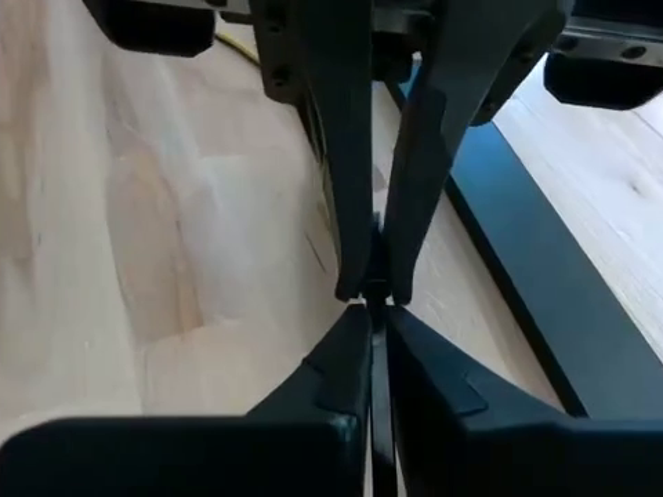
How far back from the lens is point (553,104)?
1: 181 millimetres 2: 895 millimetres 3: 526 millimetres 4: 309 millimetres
4
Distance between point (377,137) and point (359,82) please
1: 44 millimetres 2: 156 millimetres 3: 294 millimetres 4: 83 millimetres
2
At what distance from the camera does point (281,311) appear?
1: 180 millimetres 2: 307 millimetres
1
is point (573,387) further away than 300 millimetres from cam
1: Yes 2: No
2
